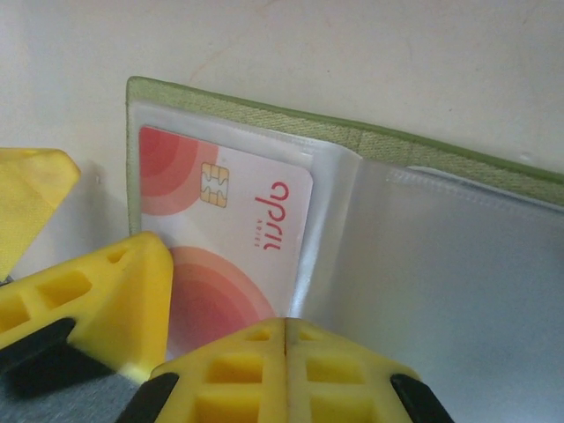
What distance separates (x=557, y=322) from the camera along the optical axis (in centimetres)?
6.7

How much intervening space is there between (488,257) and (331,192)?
0.036 m

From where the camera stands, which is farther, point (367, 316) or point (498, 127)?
point (367, 316)

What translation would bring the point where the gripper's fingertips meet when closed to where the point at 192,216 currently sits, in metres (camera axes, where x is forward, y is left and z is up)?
(0.008, 0.027, 0.032)

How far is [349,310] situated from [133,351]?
0.185ft

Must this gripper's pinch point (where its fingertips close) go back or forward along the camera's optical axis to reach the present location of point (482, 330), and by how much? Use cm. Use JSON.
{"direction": "back", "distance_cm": 1.9}

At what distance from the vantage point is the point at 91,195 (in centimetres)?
17.5

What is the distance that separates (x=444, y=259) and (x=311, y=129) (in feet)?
0.142

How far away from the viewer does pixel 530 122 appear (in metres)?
0.062

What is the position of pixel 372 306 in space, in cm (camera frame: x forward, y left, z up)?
(8.9, -2.4, -2.4)

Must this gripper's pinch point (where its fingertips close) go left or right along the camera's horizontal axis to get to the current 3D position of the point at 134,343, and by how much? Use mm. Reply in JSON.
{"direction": "left", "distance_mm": 38}

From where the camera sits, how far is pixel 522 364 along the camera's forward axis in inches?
2.83

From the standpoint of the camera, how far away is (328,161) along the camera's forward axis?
0.267 feet

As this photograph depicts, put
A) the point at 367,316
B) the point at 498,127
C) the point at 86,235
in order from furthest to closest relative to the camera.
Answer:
the point at 86,235, the point at 367,316, the point at 498,127

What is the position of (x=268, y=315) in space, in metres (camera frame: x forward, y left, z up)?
(0.100, 0.003, -0.030)

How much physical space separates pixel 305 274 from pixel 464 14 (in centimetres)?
6.6

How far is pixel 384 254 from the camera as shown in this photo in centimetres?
8.4

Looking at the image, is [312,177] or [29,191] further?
[29,191]

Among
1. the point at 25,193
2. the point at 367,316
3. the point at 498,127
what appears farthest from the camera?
the point at 25,193

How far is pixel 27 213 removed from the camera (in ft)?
0.490

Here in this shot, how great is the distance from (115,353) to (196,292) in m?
0.034

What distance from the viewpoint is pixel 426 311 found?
0.265 feet

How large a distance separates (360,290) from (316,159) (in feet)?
0.118

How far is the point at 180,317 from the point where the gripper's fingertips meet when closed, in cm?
4.5

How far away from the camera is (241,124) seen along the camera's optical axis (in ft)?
0.297

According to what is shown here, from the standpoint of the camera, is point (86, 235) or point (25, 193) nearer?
point (25, 193)

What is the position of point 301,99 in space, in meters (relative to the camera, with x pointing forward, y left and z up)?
(0.089, -0.006, 0.029)
